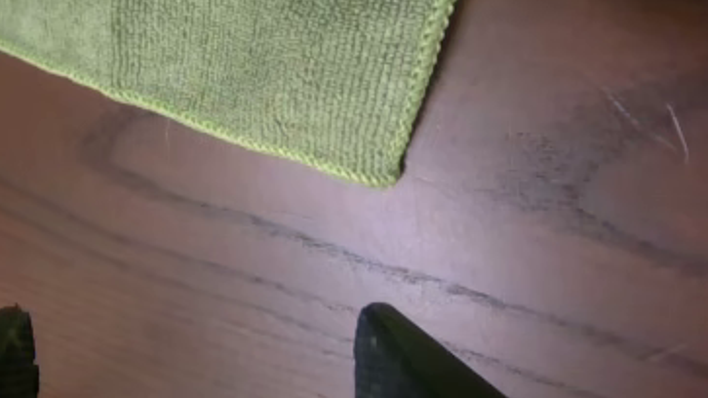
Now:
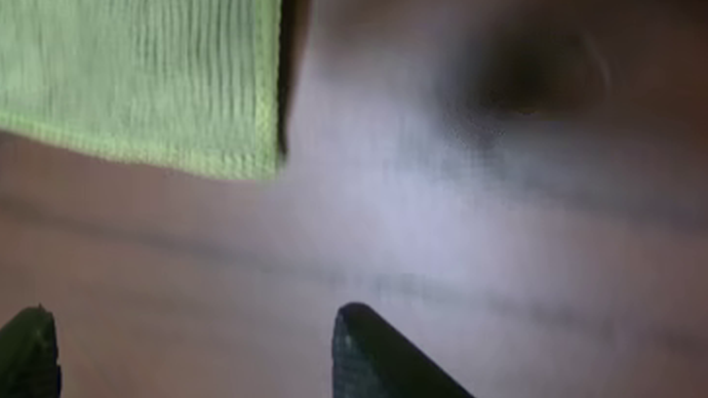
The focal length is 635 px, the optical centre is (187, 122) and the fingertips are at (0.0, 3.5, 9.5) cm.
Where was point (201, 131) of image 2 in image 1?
[344, 140]
